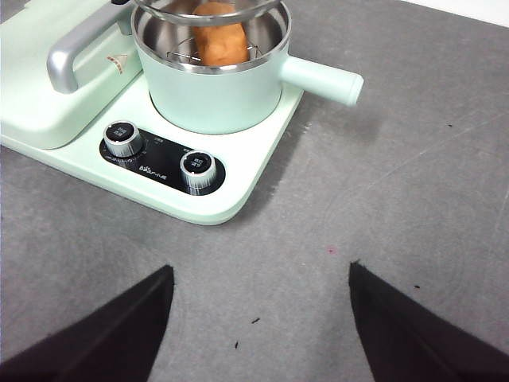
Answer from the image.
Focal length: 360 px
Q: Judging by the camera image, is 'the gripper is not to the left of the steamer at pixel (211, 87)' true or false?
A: True
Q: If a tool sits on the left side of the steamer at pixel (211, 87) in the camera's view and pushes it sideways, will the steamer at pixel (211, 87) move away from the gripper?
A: No
